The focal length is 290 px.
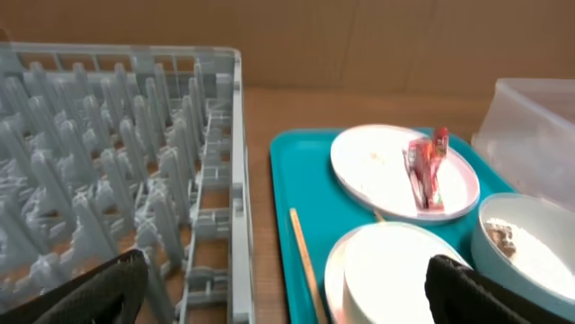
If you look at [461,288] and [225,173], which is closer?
[461,288]

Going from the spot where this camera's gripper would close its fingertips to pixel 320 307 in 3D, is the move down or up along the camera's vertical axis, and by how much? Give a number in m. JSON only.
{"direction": "down", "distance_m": 0.087}

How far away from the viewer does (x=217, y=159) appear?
36.4 centimetres

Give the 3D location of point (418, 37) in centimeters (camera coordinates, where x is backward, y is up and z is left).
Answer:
(-55.9, 24.2, -25.0)

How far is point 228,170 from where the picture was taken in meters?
0.358

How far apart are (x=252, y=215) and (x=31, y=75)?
35.4 cm

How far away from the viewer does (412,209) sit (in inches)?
13.13

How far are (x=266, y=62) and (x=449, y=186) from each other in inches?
15.38

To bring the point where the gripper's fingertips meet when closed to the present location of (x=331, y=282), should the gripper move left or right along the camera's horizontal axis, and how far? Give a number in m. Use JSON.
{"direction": "right", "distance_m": 0.032}

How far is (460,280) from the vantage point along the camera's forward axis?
0.078m

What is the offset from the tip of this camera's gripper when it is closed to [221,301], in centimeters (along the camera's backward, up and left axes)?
(-14.5, -8.1, 5.4)

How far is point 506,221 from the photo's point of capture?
0.311 metres

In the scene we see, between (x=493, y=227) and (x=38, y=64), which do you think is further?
(x=38, y=64)

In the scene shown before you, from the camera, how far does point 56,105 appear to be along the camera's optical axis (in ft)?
1.305

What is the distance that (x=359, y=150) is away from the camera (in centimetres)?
41.8

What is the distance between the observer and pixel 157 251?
0.275 m

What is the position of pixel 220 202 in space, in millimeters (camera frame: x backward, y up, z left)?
(-328, -44, 76)

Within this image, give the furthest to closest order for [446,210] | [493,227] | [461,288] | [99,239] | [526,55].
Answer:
1. [526,55]
2. [446,210]
3. [493,227]
4. [99,239]
5. [461,288]

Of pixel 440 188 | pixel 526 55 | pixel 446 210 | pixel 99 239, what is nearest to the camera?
pixel 99 239

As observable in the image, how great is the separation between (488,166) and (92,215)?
0.462 metres

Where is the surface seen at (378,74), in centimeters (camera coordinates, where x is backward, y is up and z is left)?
(-60.1, 18.3, -18.6)

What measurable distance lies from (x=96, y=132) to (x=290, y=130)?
26.6cm

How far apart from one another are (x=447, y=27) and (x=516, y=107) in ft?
0.829

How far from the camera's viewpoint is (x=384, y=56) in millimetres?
578

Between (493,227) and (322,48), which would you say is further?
(322,48)

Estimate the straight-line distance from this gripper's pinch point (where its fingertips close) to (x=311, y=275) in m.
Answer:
0.182

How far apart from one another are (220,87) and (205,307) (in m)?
0.330
